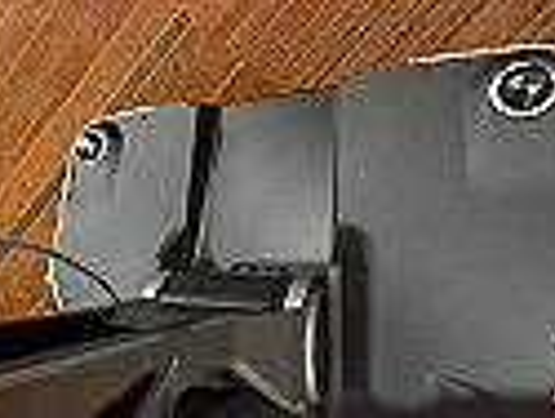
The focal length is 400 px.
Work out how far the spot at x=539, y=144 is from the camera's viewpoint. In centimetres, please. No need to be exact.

39

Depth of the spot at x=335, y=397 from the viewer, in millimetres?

374

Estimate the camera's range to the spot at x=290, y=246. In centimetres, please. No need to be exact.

48

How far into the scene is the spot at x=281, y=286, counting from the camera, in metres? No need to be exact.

0.35

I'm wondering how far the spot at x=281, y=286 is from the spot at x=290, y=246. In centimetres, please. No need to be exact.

13

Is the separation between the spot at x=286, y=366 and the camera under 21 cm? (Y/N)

N

